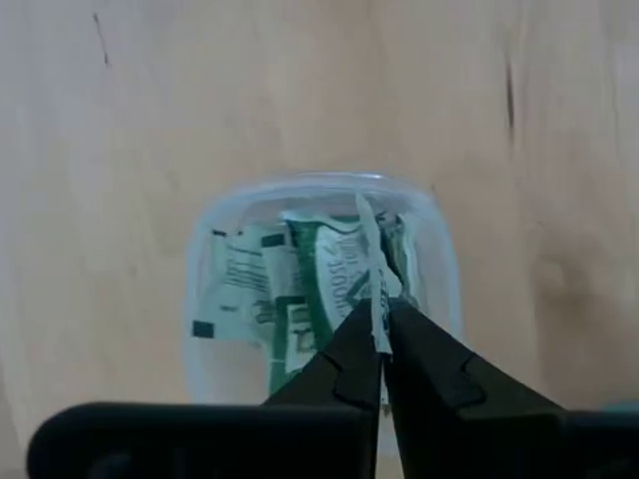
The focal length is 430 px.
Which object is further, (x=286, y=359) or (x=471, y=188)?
(x=471, y=188)

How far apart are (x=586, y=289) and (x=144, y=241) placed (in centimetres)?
18.7

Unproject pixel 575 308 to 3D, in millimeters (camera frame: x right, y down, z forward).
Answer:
(108, 29, 178)

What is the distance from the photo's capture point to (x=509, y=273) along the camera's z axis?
0.585ft

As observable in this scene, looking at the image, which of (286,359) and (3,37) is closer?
(286,359)

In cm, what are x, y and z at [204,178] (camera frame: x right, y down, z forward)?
(-4.8, -2.5, 18.0)

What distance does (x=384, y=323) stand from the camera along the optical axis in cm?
8.9

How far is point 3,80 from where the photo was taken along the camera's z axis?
0.180 m

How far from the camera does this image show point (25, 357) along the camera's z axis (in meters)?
0.184

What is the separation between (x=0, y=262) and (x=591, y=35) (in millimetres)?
264

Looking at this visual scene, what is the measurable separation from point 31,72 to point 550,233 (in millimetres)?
226

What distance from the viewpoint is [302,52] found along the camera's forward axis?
0.177 m

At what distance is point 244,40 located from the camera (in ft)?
0.583

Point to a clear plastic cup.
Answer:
[430,285]

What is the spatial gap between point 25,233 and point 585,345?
0.241 metres

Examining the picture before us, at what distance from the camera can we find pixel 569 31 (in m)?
0.174

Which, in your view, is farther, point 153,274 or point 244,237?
point 153,274

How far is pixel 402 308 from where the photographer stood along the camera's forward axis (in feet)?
0.320
